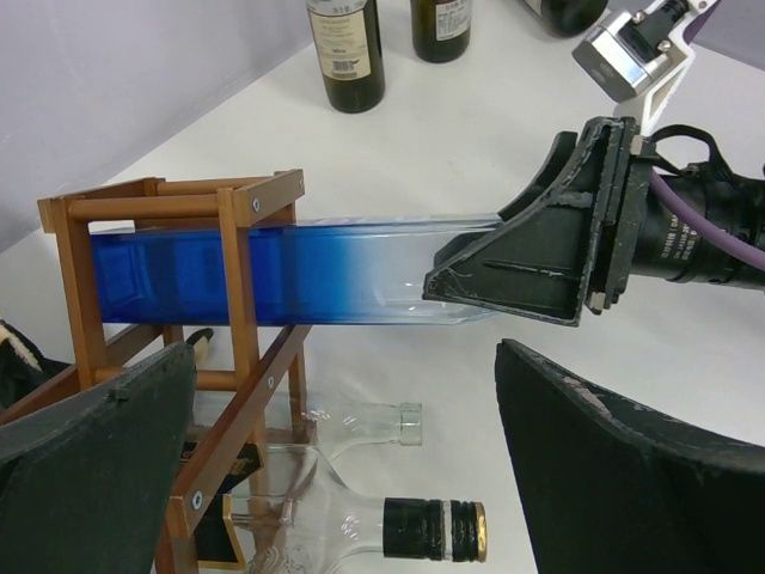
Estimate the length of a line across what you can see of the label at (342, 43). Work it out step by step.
True size ≈ 5.8 cm
Edge pixels: (315, 48), (368, 40)
Size in pixels = sqrt((368 - 315)^2 + (48 - 40)^2) = 54 px
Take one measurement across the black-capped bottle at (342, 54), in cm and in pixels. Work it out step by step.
True size ≈ 7.2 cm
Edge pixels: (318, 58), (381, 50)
Size in pixels = sqrt((381 - 318)^2 + (58 - 50)^2) = 64 px
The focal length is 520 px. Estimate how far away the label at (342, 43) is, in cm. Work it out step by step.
Distance from the camera = focal length * true size / size in pixels = 520 * 5.8 / 54 = 55.9 cm
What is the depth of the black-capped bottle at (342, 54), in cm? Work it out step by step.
Distance from the camera = focal length * true size / size in pixels = 520 * 7.2 / 64 = 58.5 cm
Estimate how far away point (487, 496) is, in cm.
39.9
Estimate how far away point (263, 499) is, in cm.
25.1
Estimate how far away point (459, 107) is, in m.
0.62
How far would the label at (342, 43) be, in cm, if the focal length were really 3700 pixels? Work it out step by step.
Distance from the camera = focal length * true size / size in pixels = 3700 * 5.8 / 54 = 397.4 cm
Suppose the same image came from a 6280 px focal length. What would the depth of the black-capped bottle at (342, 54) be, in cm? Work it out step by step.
Distance from the camera = focal length * true size / size in pixels = 6280 * 7.2 / 64 = 706.5 cm
